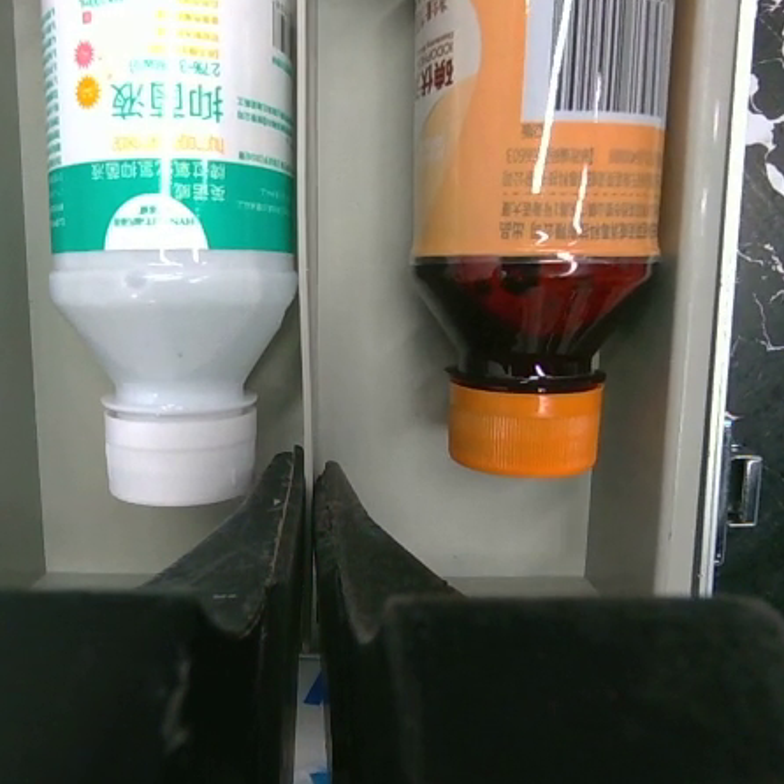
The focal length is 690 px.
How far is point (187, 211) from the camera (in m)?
0.116
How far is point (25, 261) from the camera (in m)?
0.152
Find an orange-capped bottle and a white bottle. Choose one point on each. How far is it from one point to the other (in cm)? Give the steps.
Orange-capped bottle: at (544, 57), depth ≈ 10.8 cm
White bottle: at (167, 57), depth ≈ 11.1 cm
Difference across the image ≈ 6.0 cm
Depth difference = 11.1 - 10.8 = 0.3 cm
Distance = sqrt(difference across the image^2 + depth difference^2) = sqrt(6.0^2 + 0.3^2) = 6.0 cm
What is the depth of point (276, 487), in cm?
12.2
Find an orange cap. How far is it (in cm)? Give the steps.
Position in the image: (512, 435)
Edges: (450, 430), (598, 431)
Size in the image = sqrt((598 - 450)^2 + (431 - 430)^2) = 148 px
True size ≈ 2.7 cm
Distance = focal length * true size / size in the image = 690 * 2.7 / 148 = 12.6 cm
